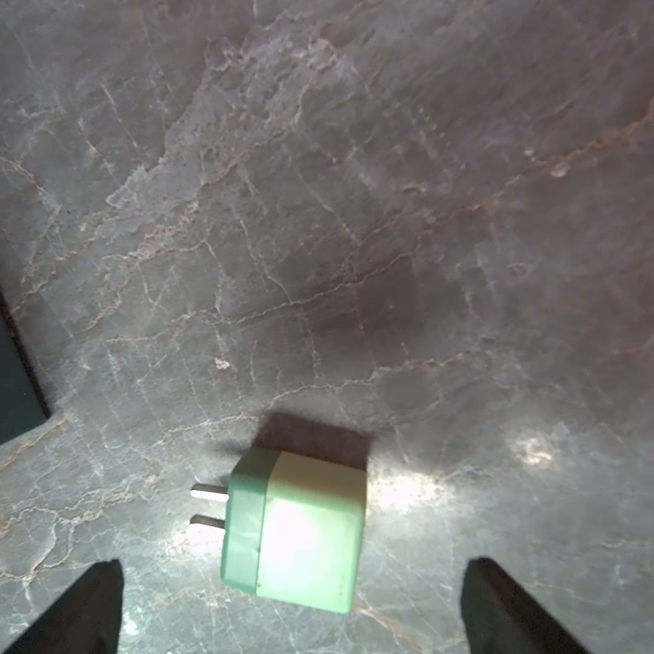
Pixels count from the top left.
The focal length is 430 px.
The gap between the jaw tips and the green plug seen at [295, 501] is about four centimetres.
